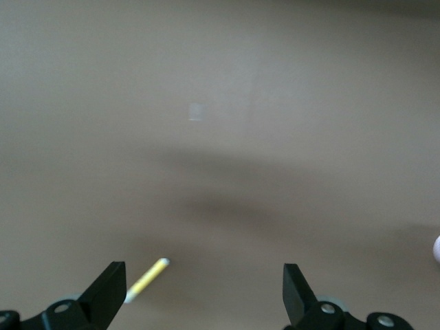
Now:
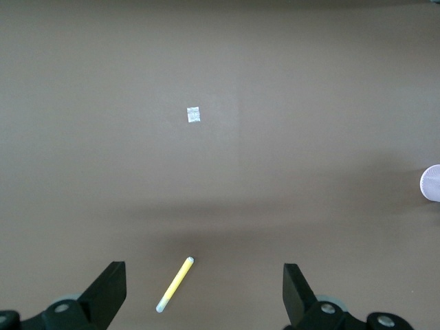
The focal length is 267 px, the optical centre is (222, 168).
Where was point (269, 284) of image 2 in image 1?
[242, 304]
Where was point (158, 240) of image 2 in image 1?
[137, 234]
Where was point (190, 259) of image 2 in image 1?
[166, 260]
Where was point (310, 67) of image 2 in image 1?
[342, 81]
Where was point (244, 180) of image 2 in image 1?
[237, 194]
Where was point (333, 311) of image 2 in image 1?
on the gripper
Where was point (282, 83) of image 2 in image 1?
[304, 95]
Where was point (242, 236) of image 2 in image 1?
[223, 250]
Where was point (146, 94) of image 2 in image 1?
[148, 79]
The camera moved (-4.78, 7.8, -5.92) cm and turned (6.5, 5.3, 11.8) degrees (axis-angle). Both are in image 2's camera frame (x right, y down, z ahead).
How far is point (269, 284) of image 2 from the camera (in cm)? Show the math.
In image 1: (242, 304)
Lens distortion: small
With the camera's turn undone = (242, 304) rotated by (-6.5, -5.3, -11.8) degrees = (250, 338)
Parallax in y = 338 - 284 = 54 px
Pixels from centre = 338 - 168 = 170 px
Depth = (focal length * move down - pixels from centre * move ahead) / parallax = (267 * 7.8 - 170 * (-5.92)) / 54 = (2082.6 - (-1006.4)) / 54 = 3089 / 54 = 57.2 cm
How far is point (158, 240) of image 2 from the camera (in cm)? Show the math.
In image 1: (137, 234)
Lens distortion: small
With the camera's turn undone = (137, 234) rotated by (-6.5, -5.3, -11.8) degrees = (125, 290)
Parallax in y = 290 - 240 = 50 px
Pixels from centre = 290 - 168 = 122 px
Depth = (focal length * move down - pixels from centre * move ahead) / parallax = (267 * 7.8 - 122 * (-5.92)) / 50 = (2082.6 - (-722.24)) / 50 = 2804.84 / 50 = 56.1 cm
